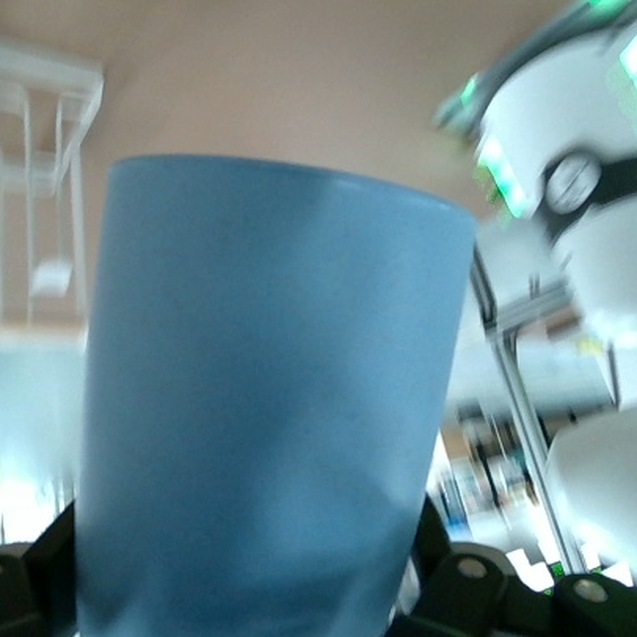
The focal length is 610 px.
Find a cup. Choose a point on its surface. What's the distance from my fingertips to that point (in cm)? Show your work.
Where the fingertips would meet: at (256, 497), depth ≈ 16.4 cm
Cup: at (267, 400), depth ≈ 9.0 cm
Ahead = object depth - fingertip depth = 9.0 - 16.4 = -7.4 cm
Right of the fingertips ≈ 0.6 cm
Down from the fingertips ≈ -4.3 cm
Total distance = sqrt(ahead^2 + right^2 + down^2) = sqrt((-7.4)^2 + 0.6^2 + (-4.3)^2) = 8.6 cm
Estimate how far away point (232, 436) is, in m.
0.09
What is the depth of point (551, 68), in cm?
49.5
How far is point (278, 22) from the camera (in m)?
0.42
